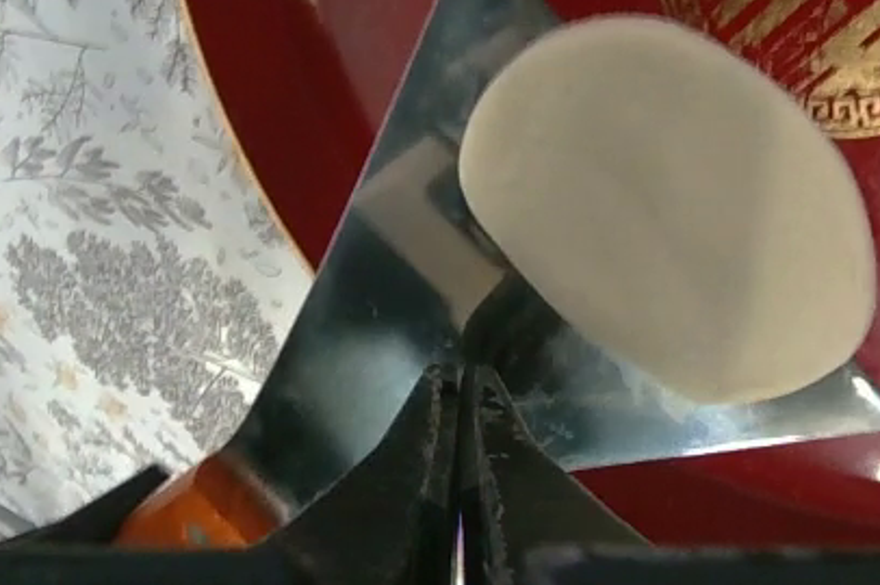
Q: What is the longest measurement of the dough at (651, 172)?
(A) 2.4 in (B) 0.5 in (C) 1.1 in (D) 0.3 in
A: A
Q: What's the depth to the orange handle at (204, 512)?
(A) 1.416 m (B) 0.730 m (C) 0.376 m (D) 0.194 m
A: D
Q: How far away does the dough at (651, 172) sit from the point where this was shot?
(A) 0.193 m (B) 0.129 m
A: B
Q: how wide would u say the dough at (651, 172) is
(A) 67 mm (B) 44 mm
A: B
